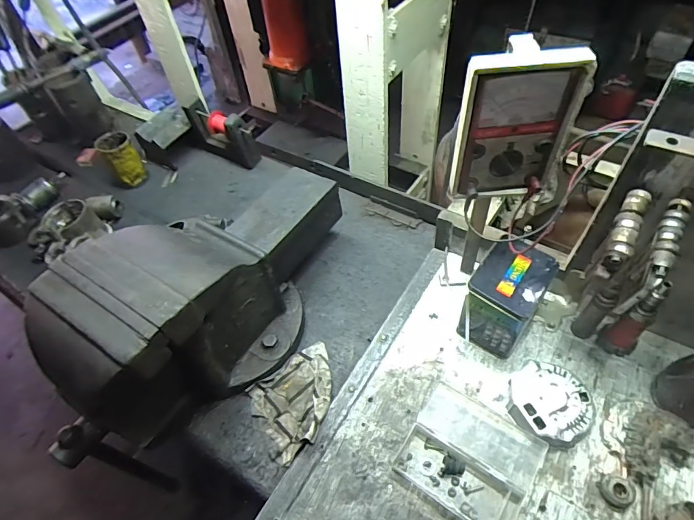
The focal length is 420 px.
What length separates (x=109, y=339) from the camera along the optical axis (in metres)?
0.455

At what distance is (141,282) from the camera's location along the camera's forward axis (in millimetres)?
507

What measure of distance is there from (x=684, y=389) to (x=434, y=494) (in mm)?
354

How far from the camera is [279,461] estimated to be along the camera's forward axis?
623 millimetres

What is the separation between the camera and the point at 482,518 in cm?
52.8

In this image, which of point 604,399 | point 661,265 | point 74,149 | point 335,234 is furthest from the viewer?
point 74,149

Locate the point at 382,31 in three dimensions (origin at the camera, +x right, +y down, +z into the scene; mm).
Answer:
(66, -421, 767)

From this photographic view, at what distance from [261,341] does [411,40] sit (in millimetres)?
679

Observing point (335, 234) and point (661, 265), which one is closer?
point (661, 265)

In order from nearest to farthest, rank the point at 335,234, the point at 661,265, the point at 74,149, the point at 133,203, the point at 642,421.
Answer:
the point at 661,265 → the point at 642,421 → the point at 335,234 → the point at 133,203 → the point at 74,149

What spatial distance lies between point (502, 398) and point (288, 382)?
33.6 centimetres

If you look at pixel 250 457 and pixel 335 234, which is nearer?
pixel 250 457

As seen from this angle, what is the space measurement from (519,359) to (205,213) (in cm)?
71.4

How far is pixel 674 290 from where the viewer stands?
572mm

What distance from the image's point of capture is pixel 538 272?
60.3 centimetres

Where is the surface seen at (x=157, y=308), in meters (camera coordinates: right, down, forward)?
(-0.221, 0.056, 0.485)

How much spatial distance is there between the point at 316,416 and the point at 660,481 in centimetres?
46.3

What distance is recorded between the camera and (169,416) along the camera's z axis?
625 mm

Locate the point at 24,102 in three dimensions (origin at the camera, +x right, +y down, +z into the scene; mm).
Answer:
(-761, -371, 984)

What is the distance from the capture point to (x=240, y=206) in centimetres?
92.7

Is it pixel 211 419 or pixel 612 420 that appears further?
pixel 211 419

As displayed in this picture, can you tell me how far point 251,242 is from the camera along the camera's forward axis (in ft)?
2.248

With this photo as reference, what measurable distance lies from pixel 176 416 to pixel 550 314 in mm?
625
